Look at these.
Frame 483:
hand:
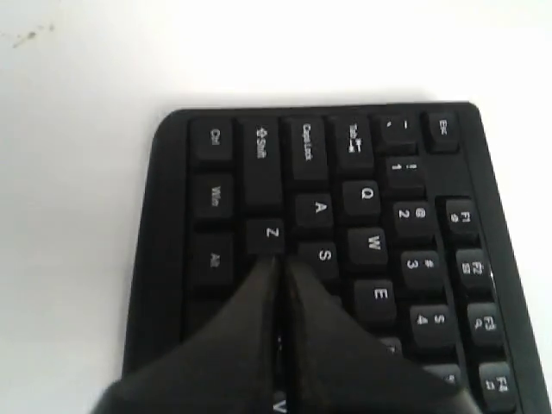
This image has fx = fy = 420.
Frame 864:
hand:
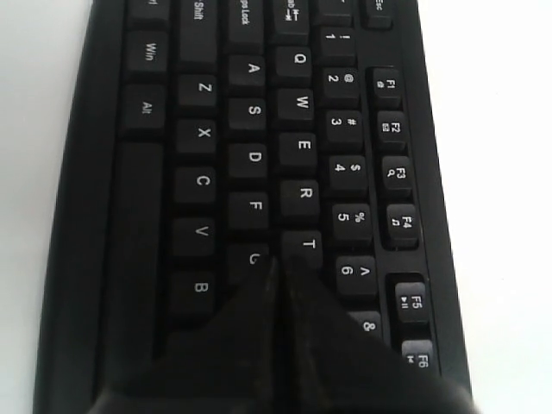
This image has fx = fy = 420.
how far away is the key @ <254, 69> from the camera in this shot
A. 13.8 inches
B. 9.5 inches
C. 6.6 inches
C. 6.6 inches
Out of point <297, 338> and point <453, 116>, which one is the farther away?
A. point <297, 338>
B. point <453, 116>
B. point <453, 116>
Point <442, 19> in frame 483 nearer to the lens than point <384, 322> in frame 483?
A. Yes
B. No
B. No
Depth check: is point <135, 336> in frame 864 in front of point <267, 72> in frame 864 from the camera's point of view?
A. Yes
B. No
A. Yes
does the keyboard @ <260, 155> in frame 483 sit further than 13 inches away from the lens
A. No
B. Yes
A. No
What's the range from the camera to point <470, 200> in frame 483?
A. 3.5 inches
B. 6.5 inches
B. 6.5 inches
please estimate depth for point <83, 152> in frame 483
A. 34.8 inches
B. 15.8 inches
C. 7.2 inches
C. 7.2 inches
